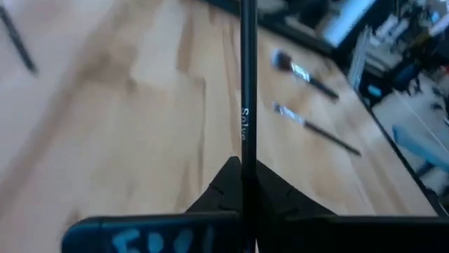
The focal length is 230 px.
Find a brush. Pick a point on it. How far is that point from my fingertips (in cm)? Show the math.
Where the fingertips would meet: at (247, 168), depth ≈ 11.0 cm
Brush: at (279, 109), depth ≈ 32.9 cm
Forward = object depth - fingertip depth = 32.9 - 11.0 = 21.9 cm
Right of the fingertips ≈ 6.7 cm
Down from the fingertips ≈ -4.7 cm
Distance = √(forward² + right² + down²) = √(21.9² + 6.7² + (-4.7)²) = 23.4 cm
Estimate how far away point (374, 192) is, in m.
0.295
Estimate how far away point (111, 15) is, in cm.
30.7
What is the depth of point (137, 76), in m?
0.249
